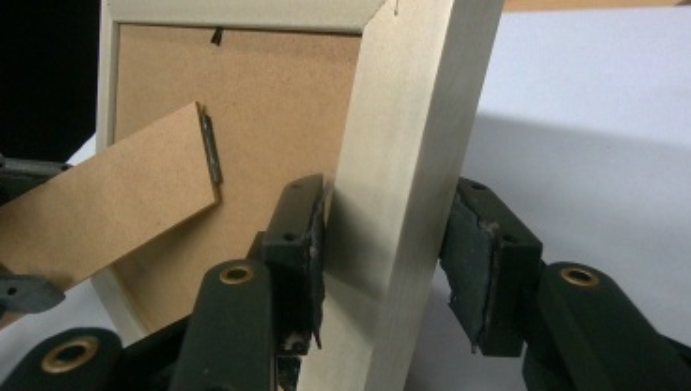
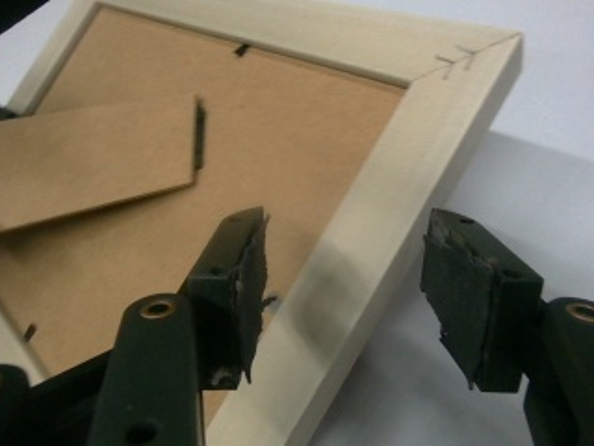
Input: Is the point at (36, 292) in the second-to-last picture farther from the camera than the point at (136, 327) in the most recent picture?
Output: yep
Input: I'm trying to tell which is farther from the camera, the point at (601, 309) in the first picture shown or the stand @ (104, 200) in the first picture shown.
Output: the stand @ (104, 200) in the first picture shown
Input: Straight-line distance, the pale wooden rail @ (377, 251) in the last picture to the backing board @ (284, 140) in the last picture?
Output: 6.9 cm
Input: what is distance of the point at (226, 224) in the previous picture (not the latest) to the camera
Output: 16.5 cm
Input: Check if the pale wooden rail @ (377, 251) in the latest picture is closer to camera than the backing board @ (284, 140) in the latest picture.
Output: yep
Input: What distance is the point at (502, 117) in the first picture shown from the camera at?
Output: 22.5 cm
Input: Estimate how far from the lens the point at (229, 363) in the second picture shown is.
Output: 7.8 cm
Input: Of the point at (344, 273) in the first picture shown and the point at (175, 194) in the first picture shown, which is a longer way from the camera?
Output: the point at (175, 194) in the first picture shown
